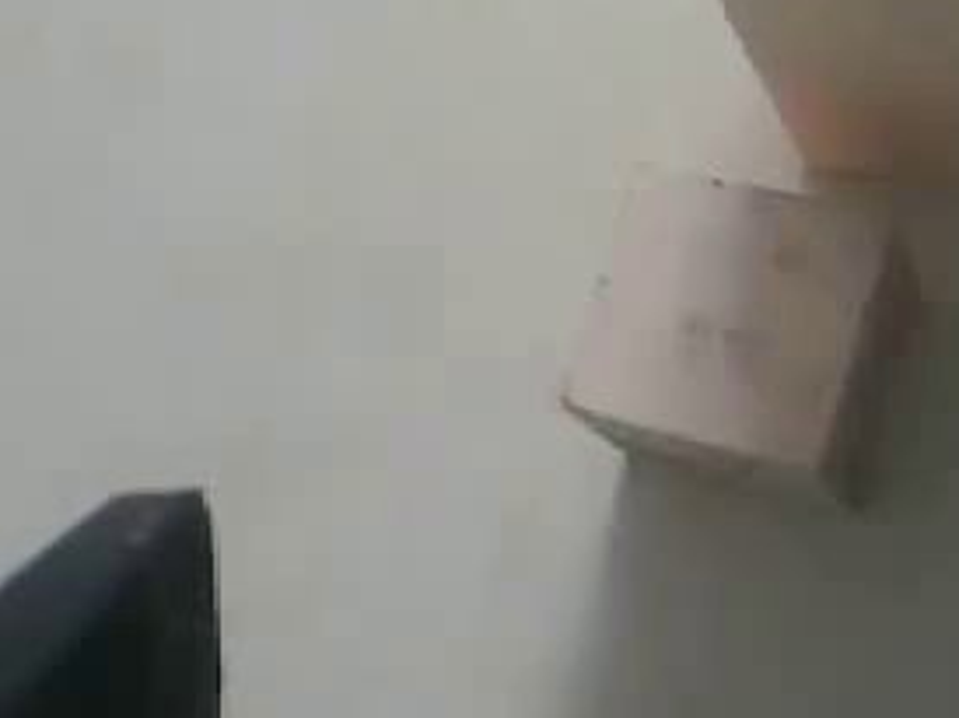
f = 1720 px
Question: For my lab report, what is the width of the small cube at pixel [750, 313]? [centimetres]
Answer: About 4.3 cm

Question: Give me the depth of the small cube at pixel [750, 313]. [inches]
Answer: About 9.5 in

